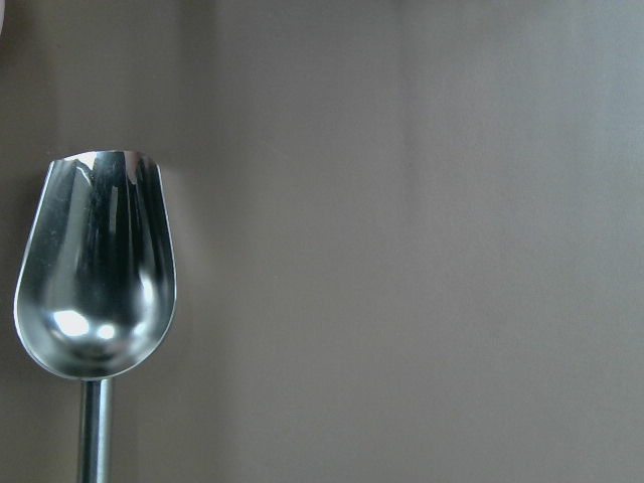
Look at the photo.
1. Would the steel scoop at x=96, y=267 be more than 24 cm from the camera in this shot? Write 1 for yes and 0 for no.
1
2. Would the spot at pixel x=579, y=38 be more than 50 cm from the camera in this shot? Write 1 for yes and 0 for no.
0
3. Would the spot at pixel x=306, y=94 be more than 20 cm from the camera in this shot? Write 1 for yes and 0 for no.
1
4. Would the spot at pixel x=249, y=63 be more than 17 cm from the camera in this shot? Write 1 for yes and 0 for no.
1
5. Would the spot at pixel x=127, y=456 be more than 60 cm from the camera in this shot? Write 1 for yes and 0 for no.
0
6. Would the spot at pixel x=403, y=359 be more than 80 cm from the camera in this shot? Write 1 for yes and 0 for no.
0
7. What's the camera's distance to the spot at pixel x=454, y=300 in cm?
33.9 cm or so.
